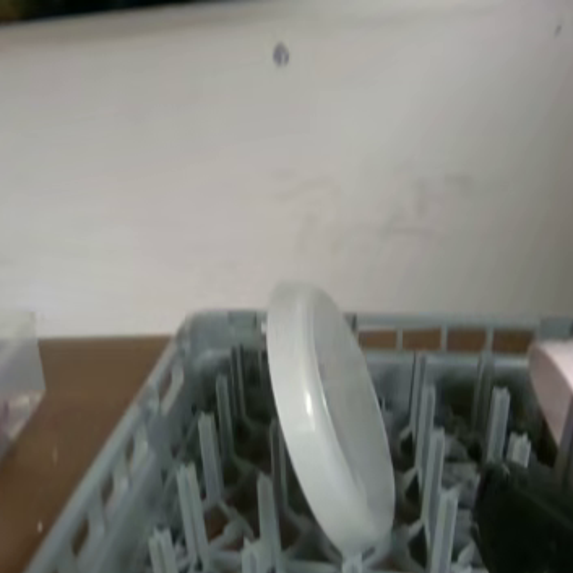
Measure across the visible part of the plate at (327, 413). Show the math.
Real size ≈ 16.1 cm
Edge pixels: (293, 283), (366, 549)
Apparent size = sqrt((366 - 293)^2 + (549 - 283)^2) = 276 px
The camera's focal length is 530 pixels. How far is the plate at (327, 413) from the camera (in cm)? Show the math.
Distance from the camera = focal length * real size / apparent size = 530 * 16.1 / 276 = 30.9 cm
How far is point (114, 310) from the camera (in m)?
0.70
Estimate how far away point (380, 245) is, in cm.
63.6
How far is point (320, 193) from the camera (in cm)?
61.8
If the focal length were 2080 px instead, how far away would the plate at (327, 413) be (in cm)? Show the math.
Distance from the camera = focal length * real size / apparent size = 2080 * 16.1 / 276 = 121.3 cm
